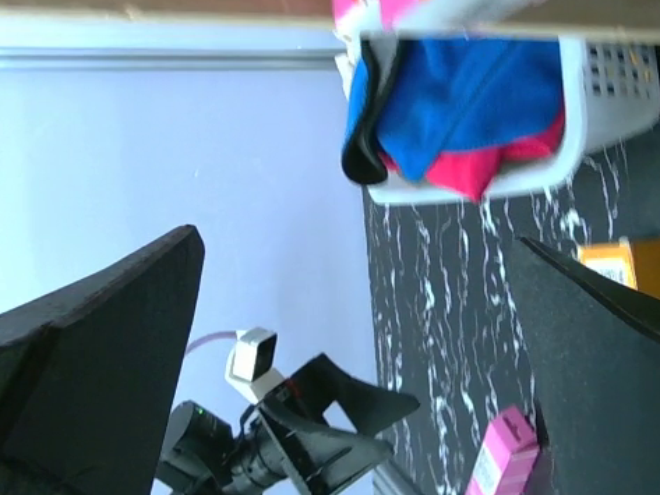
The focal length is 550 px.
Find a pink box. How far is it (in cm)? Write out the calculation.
Position in the image: (508, 453)
Endpoints: (481, 451), (532, 469)
Span in the image = √((532 - 481)² + (469 - 451)²) = 54 px
Physical span ≈ 4.9 cm
Depth = focal length × physical span / span in the image = 550 × 4.9 / 54 = 49.9 cm
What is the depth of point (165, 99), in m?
0.917
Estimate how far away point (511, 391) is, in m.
0.548
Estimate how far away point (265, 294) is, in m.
0.950
